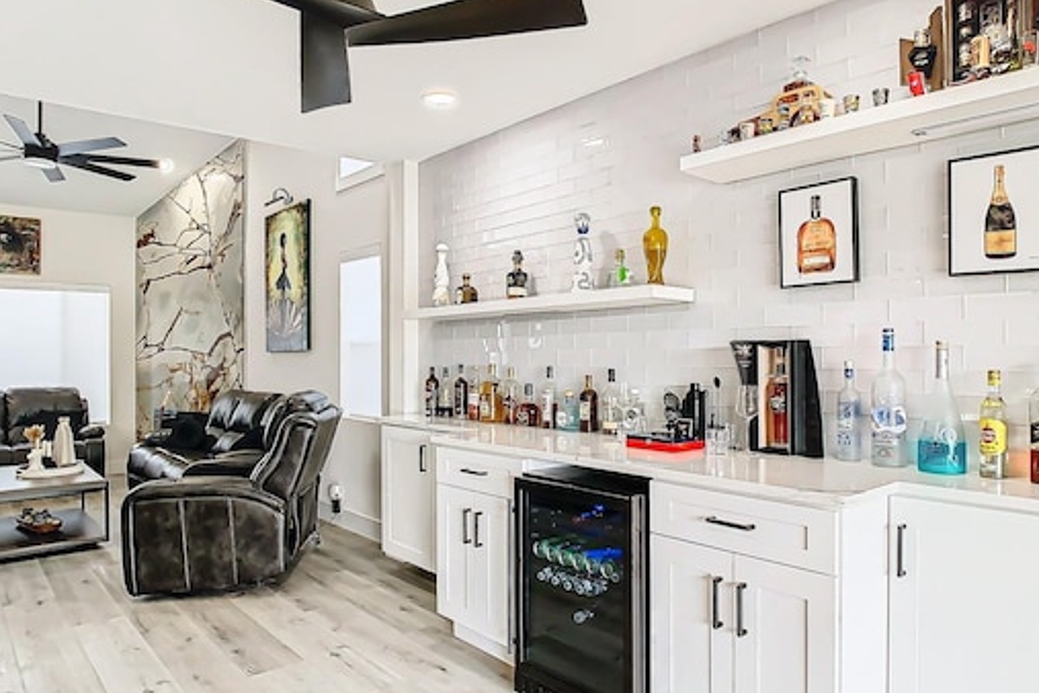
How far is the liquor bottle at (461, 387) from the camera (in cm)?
430.5
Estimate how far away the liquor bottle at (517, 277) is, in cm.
379.5
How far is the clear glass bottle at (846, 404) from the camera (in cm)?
246.9
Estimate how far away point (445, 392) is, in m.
4.473
